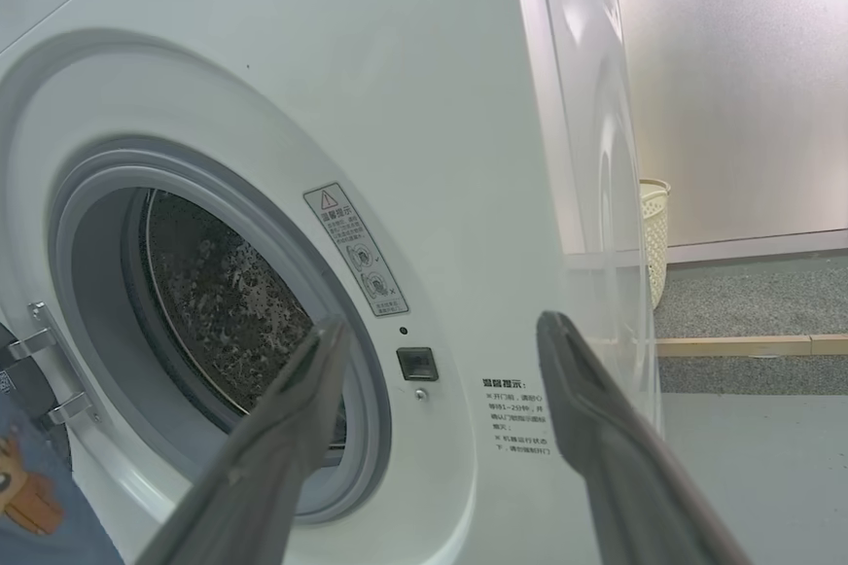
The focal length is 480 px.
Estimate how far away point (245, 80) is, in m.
0.242
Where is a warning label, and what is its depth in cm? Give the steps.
Position in the image: (326, 199)
Endpoints: (320, 187), (396, 314)
Apparent span = sqrt((396 - 320)**2 + (314 - 187)**2) = 148 px
Physical span ~ 8.5 cm
Distance from the camera = focal length * physical span / apparent span = 480 * 8.5 / 148 = 27.6 cm
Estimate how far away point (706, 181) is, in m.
1.089
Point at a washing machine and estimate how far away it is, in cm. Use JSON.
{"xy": [300, 94], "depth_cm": 23.3}
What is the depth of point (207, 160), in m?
0.295
